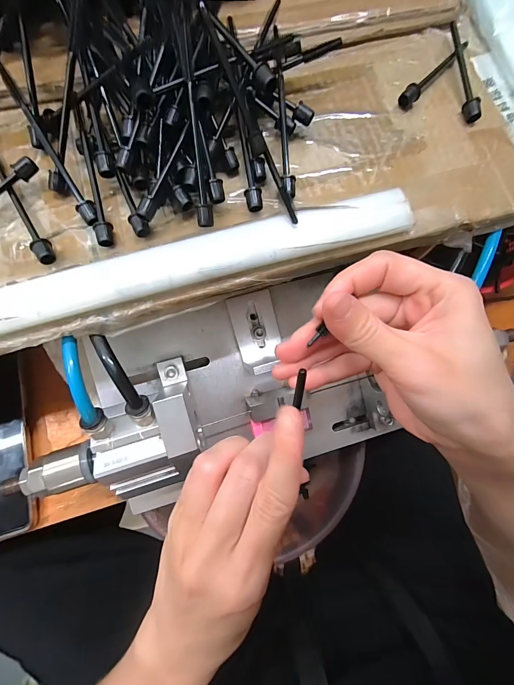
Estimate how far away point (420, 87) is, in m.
0.216
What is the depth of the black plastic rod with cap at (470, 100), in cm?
22.0
